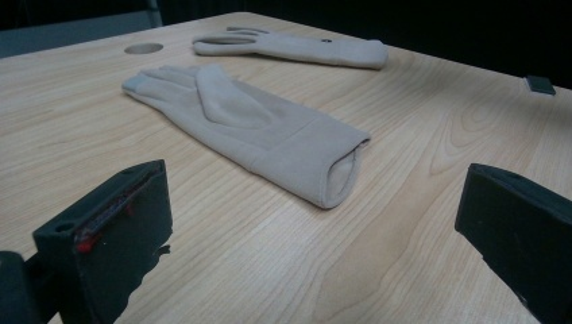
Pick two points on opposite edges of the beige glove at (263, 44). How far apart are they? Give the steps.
Physical size ≈ 24.6 cm
Endpoints: (195, 39), (387, 54)
Size in the image = √((387 − 195)² + (54 − 39)²) = 193 px
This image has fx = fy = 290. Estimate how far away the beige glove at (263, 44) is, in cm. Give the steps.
Distance from the camera = focal length × physical size / size in the image = 290 × 24.6 / 193 = 37.0 cm
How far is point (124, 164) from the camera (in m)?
0.203
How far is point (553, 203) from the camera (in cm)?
6.5
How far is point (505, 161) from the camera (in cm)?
21.1
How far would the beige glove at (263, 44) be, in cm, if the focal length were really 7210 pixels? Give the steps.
Distance from the camera = focal length × physical size / size in the image = 7210 × 24.6 / 193 = 919.0 cm
